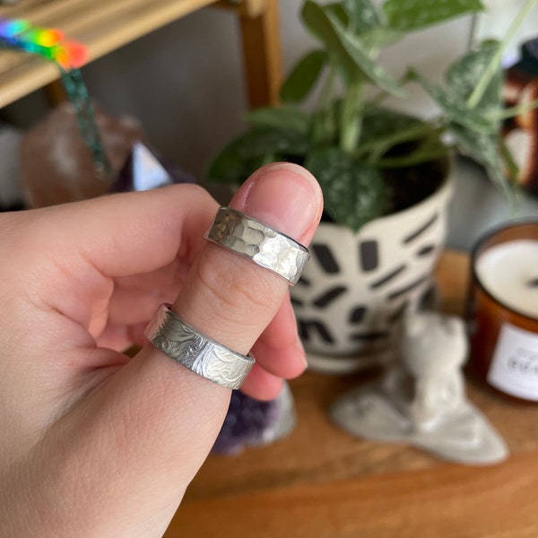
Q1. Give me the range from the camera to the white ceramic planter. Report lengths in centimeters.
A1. 48.3 centimetres

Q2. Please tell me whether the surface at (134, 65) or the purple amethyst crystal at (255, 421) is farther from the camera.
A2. the surface at (134, 65)

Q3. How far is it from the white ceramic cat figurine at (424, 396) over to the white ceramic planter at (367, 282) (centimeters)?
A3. 6.8 centimetres

